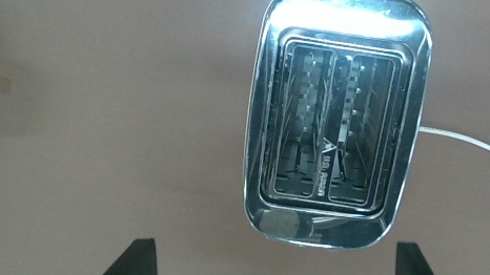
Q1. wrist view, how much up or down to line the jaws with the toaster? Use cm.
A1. 1.4 up

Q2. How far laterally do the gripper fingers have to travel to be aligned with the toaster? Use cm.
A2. 3.9 right

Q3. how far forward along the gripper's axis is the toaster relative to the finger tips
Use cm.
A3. 20.8

